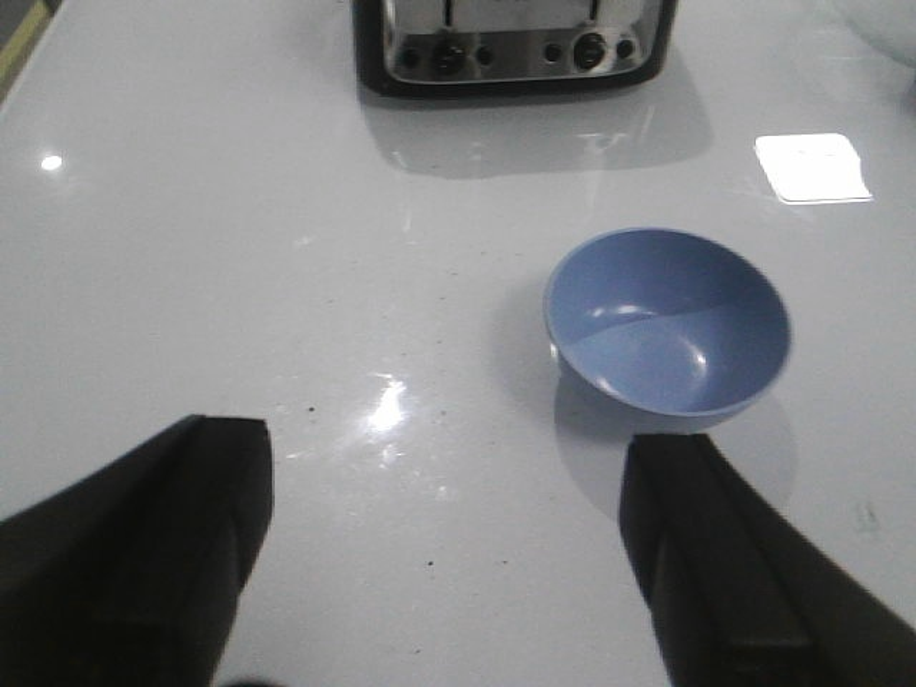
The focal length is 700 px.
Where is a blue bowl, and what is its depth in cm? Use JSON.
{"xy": [663, 318], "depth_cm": 44.5}
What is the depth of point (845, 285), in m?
0.472
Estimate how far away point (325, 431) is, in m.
0.405
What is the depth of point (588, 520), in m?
0.371
